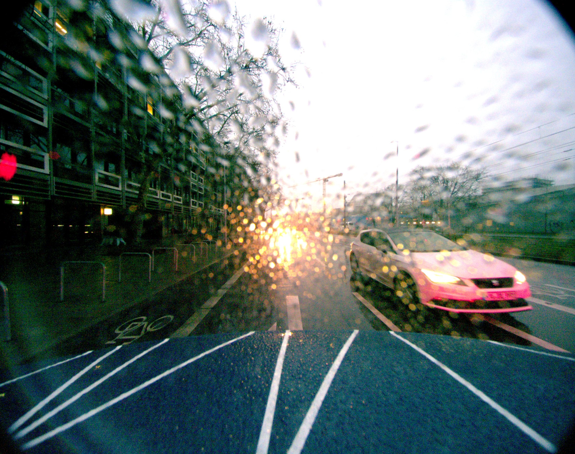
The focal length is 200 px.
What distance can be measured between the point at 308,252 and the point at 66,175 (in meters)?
16.1

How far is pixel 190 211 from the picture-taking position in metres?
28.4

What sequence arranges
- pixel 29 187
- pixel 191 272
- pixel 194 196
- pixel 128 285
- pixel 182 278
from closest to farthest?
pixel 128 285 → pixel 182 278 → pixel 191 272 → pixel 29 187 → pixel 194 196

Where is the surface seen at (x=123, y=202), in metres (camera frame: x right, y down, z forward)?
(-13.07, -2.09, 16.03)

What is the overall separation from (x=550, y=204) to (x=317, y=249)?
4281cm

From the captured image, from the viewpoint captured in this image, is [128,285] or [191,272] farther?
[191,272]

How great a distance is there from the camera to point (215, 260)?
1099 centimetres

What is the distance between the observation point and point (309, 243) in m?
19.6

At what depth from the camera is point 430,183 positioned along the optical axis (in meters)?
54.5

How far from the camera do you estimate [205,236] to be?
78.9ft

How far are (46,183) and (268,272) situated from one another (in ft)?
43.9

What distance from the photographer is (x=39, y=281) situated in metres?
6.22

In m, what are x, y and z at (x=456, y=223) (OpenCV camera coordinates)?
(41.49, -1.33, 49.83)

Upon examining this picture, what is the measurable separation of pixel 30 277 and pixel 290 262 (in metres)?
9.09

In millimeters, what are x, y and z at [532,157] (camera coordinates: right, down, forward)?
(17703, -5220, 14659)

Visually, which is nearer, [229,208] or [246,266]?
[246,266]

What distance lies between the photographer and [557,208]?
101 ft

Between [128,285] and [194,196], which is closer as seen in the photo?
[128,285]

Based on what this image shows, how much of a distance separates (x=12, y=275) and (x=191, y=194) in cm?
2298

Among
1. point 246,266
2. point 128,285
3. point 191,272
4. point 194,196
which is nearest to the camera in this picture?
point 128,285

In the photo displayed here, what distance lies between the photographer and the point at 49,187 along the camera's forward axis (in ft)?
36.0

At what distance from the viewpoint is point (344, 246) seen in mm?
15595

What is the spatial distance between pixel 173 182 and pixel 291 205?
1624 inches
